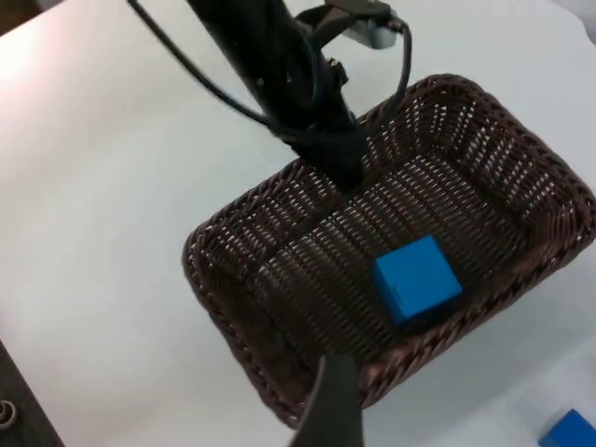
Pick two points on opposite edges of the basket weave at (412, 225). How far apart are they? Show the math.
Real size ≈ 32.2 cm
Edge pixels: (232, 352), (538, 138)
Size in the image = √((538 − 232)² + (352 − 138)²) = 373 px
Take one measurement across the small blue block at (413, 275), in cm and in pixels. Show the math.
Real size ≈ 5.6 cm
Edge pixels: (400, 249), (430, 309)
Size in the image = √((430 − 400)² + (309 − 249)²) = 67 px
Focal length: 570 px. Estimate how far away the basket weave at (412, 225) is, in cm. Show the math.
Depth = focal length × real size / size in the image = 570 × 32.2 / 373 = 49.2 cm
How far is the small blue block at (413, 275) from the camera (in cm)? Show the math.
Depth = focal length × real size / size in the image = 570 × 5.6 / 67 = 47.6 cm
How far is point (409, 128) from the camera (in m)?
0.555
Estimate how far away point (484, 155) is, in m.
0.548
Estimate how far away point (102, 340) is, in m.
0.521
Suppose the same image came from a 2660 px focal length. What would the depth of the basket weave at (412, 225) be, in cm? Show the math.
Depth = focal length × real size / size in the image = 2660 × 32.2 / 373 = 229.6 cm
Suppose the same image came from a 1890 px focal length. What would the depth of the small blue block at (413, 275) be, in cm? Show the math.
Depth = focal length × real size / size in the image = 1890 × 5.6 / 67 = 158.0 cm
